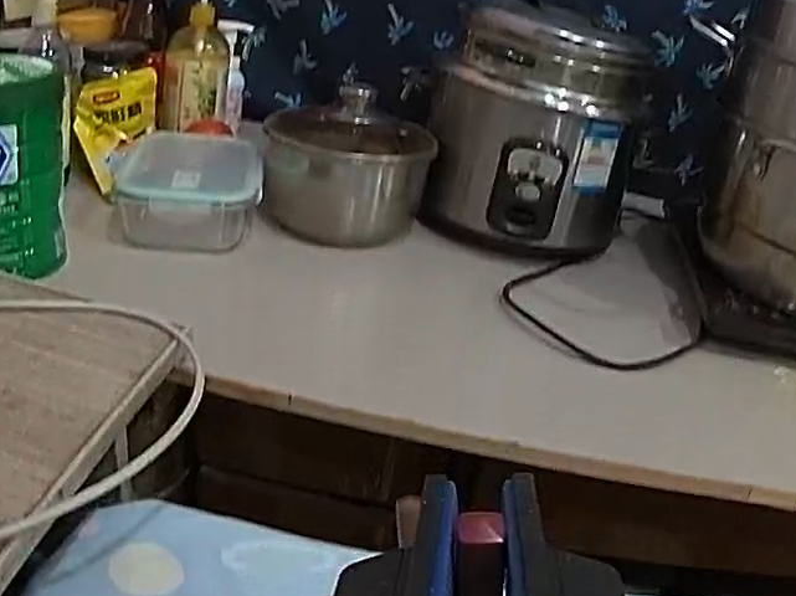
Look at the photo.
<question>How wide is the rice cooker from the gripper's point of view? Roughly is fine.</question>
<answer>22 cm</answer>
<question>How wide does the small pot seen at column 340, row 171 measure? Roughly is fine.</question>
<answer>17 cm</answer>
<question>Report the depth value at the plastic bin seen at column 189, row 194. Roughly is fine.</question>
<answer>68 cm</answer>
